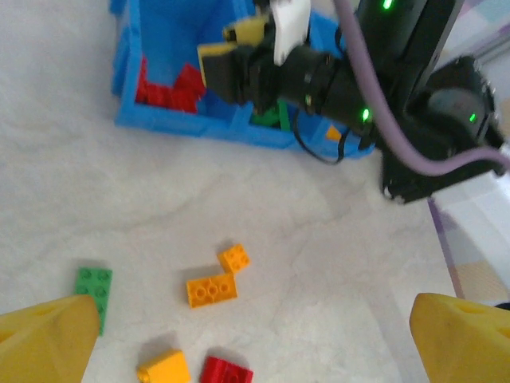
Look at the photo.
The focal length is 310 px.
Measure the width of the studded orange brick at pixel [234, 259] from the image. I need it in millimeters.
My estimate is 37 mm.

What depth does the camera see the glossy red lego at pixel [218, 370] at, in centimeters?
35.1 cm, roughly.

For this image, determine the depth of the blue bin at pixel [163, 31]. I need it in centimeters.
It's about 48.6 cm away.

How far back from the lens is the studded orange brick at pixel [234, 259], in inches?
It's 16.1 in away.

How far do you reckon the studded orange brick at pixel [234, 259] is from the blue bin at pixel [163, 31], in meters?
Around 0.366 m, point to point.

